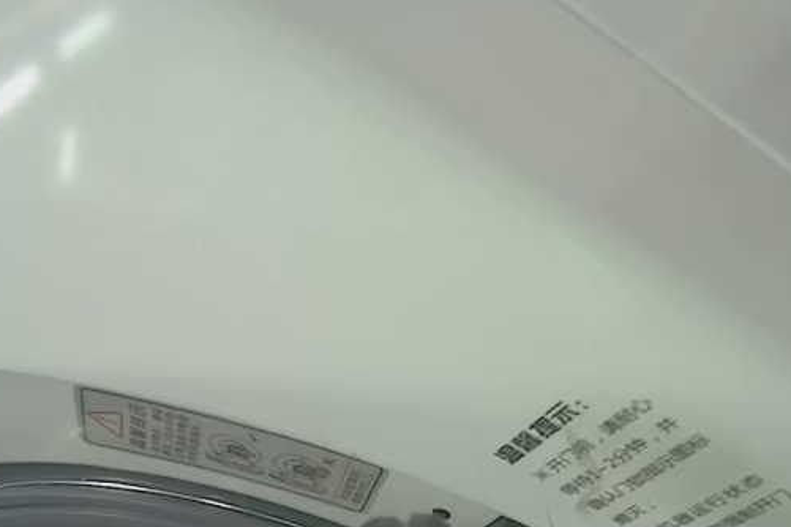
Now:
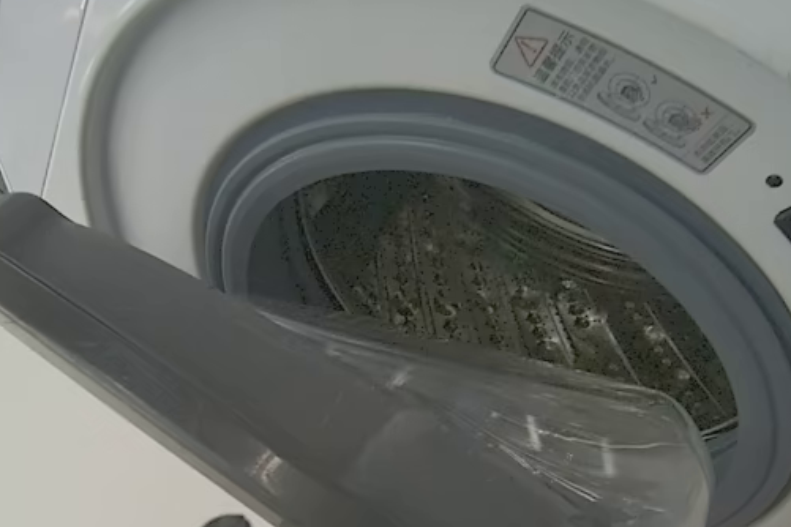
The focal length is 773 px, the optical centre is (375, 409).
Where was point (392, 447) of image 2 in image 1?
moved
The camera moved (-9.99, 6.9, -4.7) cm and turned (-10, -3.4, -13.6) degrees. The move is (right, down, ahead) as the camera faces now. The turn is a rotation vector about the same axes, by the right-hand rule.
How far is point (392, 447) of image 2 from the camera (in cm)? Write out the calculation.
Match in image 1: it moved, so can't triangulate
Depth ~ 16.2 cm
